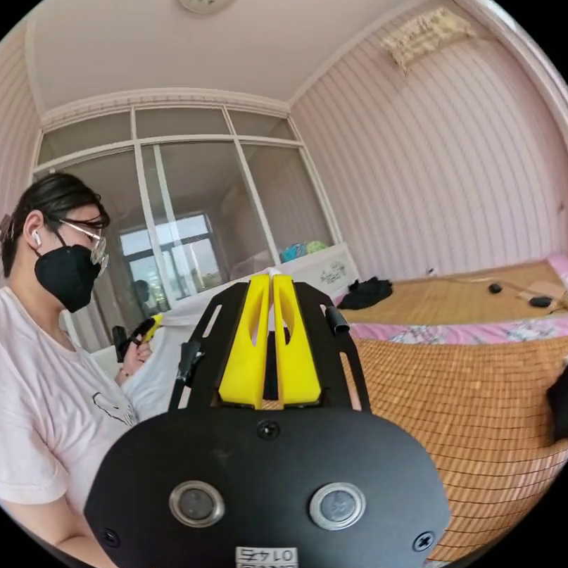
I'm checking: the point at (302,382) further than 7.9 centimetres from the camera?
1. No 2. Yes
1.
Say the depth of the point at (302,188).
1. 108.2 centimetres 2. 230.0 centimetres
2.
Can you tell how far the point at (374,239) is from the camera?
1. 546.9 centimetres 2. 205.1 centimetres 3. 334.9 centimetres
2.
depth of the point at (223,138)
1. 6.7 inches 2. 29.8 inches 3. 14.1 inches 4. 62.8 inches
4.
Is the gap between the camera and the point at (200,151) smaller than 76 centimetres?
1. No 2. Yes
1.
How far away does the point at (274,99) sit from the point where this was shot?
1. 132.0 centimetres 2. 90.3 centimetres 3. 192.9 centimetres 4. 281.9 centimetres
3.
